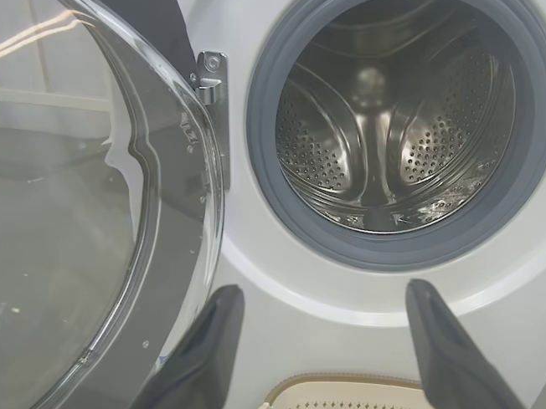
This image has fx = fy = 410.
What's the camera depth reading for the spot at [154, 35]? 30.4 cm
Answer this for the image: the spot at [487, 312] closer to the camera than the spot at [241, 12]? Return a boolean. False
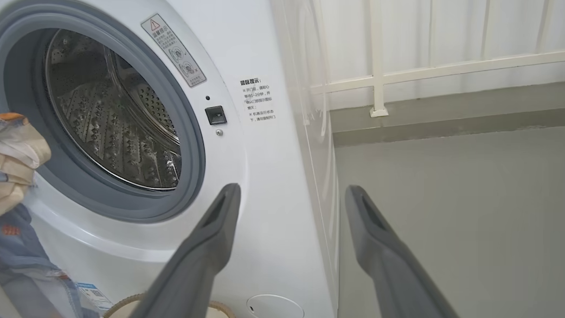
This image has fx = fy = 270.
What's the camera depth reading for the white railing at [425, 67]? 100.2 cm
Answer this for the image: the spot at [255, 150] closer to the camera than the spot at [289, 228]? Return a boolean. True
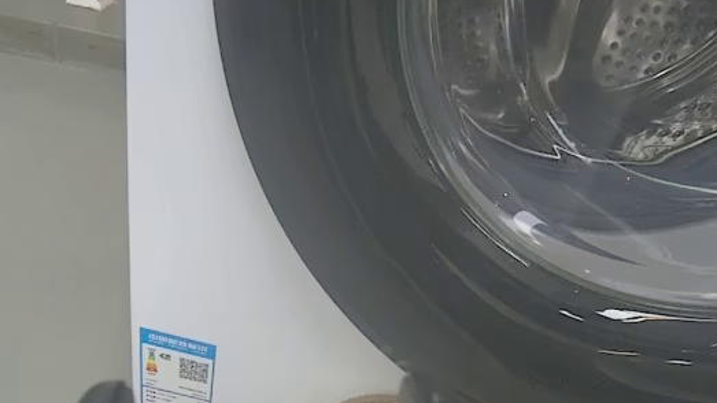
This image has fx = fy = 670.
What's the camera depth reading for the blue label at [176, 376]? 56.4 cm
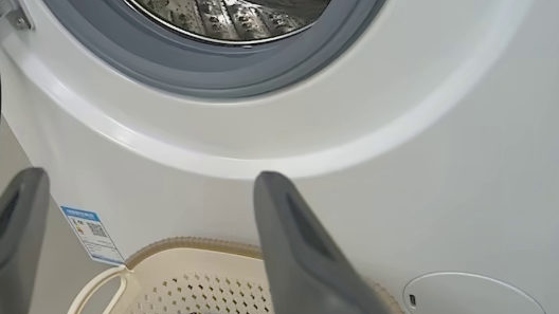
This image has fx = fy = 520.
What's the camera depth reading for the spot at [111, 196]? 59.3 cm
